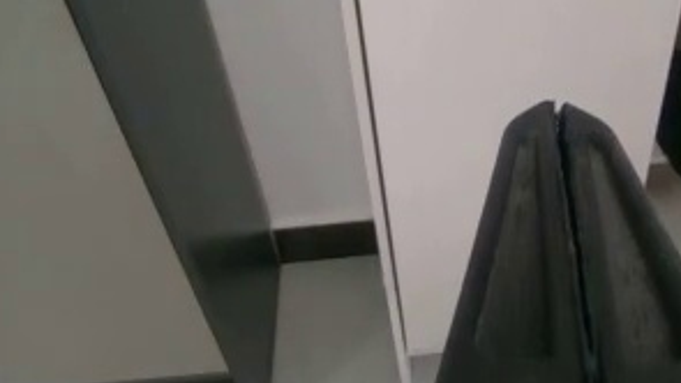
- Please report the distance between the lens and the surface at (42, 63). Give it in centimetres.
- About 53 cm.
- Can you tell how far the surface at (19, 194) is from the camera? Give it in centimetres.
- About 62 cm.
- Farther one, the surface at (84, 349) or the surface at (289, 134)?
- The surface at (289, 134).
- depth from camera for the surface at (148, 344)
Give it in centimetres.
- About 76 cm.
